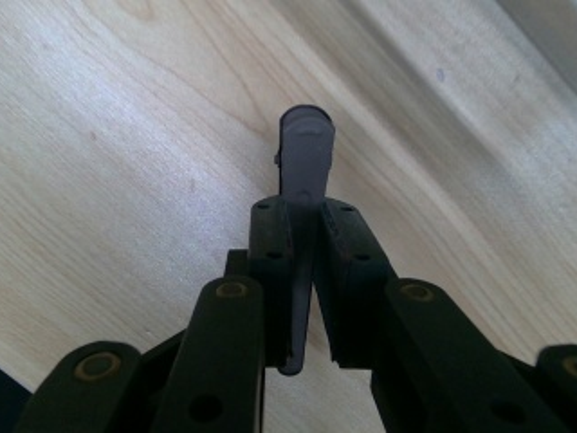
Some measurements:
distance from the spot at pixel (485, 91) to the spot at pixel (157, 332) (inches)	5.2
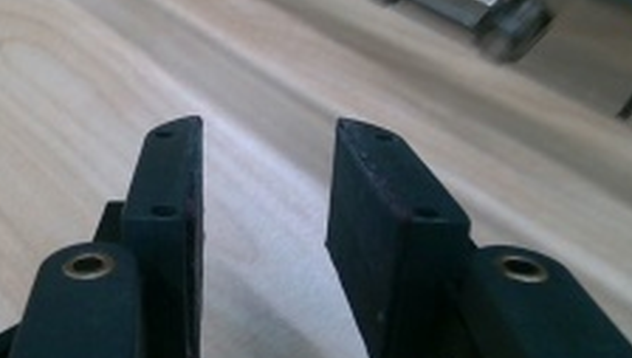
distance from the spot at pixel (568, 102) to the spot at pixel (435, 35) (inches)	1.5
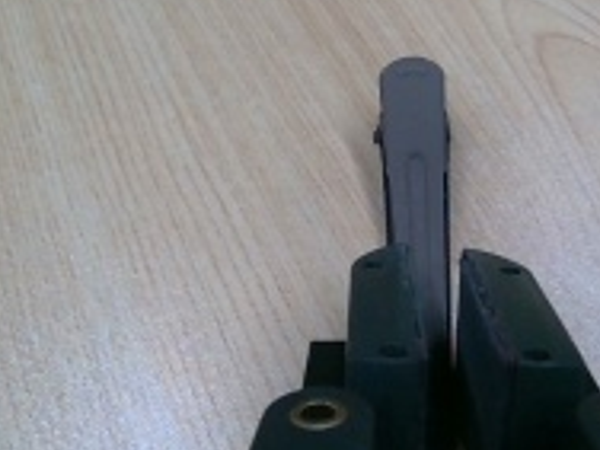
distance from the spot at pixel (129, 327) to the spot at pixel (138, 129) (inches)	1.8
